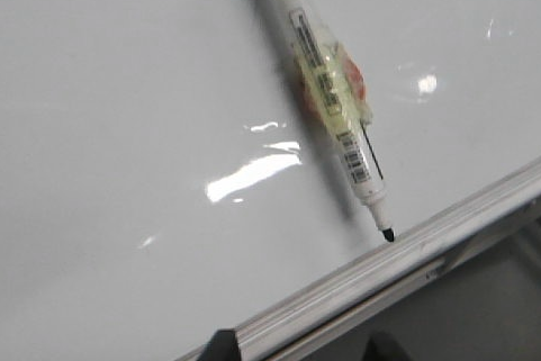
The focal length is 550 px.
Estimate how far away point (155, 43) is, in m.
0.216
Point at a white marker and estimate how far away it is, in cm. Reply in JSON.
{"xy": [321, 57], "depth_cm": 22.4}
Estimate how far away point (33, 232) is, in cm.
20.8
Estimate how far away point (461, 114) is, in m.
0.284
